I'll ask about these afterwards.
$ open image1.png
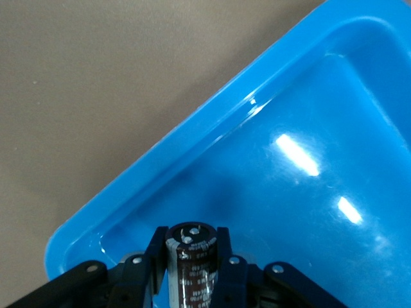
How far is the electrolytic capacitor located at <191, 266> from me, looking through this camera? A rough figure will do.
About 13 centimetres.
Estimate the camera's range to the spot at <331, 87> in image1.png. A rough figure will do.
About 16 centimetres.
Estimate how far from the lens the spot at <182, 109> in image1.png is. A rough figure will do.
About 16 centimetres.
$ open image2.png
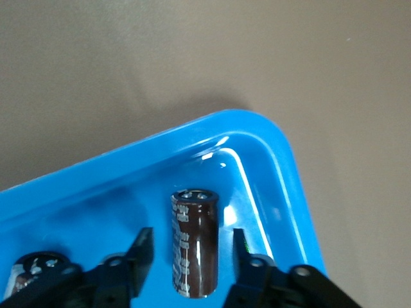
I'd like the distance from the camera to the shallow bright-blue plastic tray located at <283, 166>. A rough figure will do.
About 14 centimetres.
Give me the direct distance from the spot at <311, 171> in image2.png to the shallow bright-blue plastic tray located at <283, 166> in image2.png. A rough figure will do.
About 5 centimetres.
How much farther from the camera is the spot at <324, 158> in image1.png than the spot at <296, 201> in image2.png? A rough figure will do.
2 centimetres.
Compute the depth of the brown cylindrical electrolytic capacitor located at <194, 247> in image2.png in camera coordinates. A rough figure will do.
About 14 centimetres.
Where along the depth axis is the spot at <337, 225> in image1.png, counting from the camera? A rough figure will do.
About 18 centimetres.
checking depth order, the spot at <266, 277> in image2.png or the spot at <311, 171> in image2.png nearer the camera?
The spot at <266, 277> in image2.png.
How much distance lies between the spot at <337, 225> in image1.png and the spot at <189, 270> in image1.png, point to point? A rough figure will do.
About 11 centimetres.
